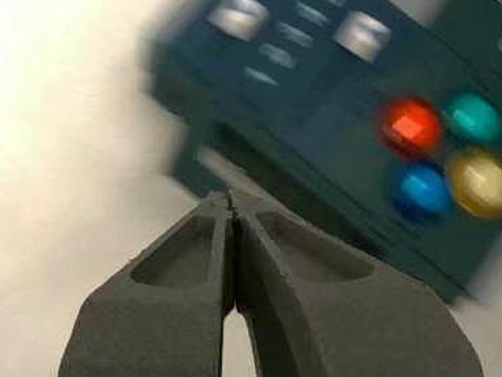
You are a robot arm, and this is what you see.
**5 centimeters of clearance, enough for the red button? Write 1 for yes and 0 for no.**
1

